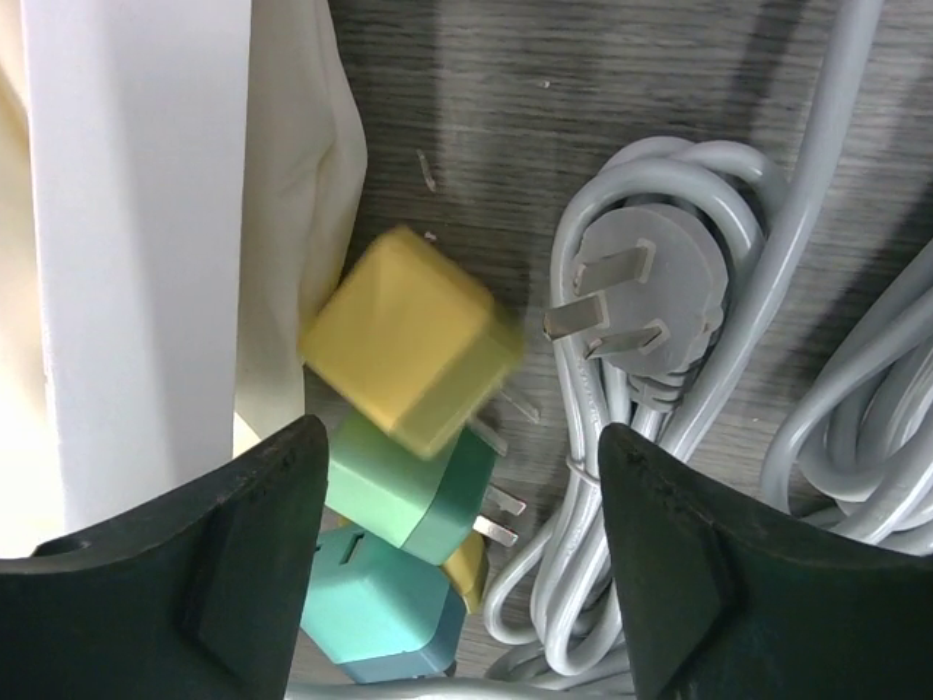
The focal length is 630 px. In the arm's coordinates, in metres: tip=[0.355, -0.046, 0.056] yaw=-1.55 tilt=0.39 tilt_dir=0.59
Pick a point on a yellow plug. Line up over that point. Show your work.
Yellow plug: pixel (413, 341)
Where the gripper would land: (467, 410)
Offset right in the image ≈ -0.014 m
Offset up in the image ≈ 0.016 m
Image right, in the arm's axes = (cos(yaw), sin(yaw)) = (cos(-1.55), sin(-1.55)) = (0.021, -1.000)
Image up, in the arm's axes = (-sin(yaw), cos(yaw)) = (1.000, 0.021)
Move = offset right × image right + offset up × image up = -0.014 × (0.021, -1.000) + 0.016 × (1.000, 0.021) = (0.016, 0.014) m
Goal = tip + move = (0.355, -0.046) + (0.016, 0.014) = (0.371, -0.032) m
Distance to move = √(0.016² + 0.014²) = 0.021 m
Lined up before moving (within 0.02 m)? 0.021 ≥ 0.02, so no
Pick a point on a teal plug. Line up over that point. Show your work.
Teal plug: pixel (382, 605)
Where the gripper would land: (467, 410)
Offset right in the image ≈ -0.021 m
Offset up in the image ≈ -0.063 m
Image right, in the arm's axes = (cos(yaw), sin(yaw)) = (cos(-1.55), sin(-1.55)) = (0.021, -1.000)
Image up, in the arm's axes = (-sin(yaw), cos(yaw)) = (1.000, 0.021)
Move = offset right × image right + offset up × image up = -0.021 × (0.021, -1.000) + (-0.063) × (1.000, 0.021) = (-0.063, 0.020) m
Goal = tip + move = (0.355, -0.046) + (-0.063, 0.020) = (0.292, -0.026) m
Distance to move = √((-0.063)² + 0.020²) = 0.066 m
Lined up before moving (within 0.02 m)? 0.066 ≥ 0.02, so no
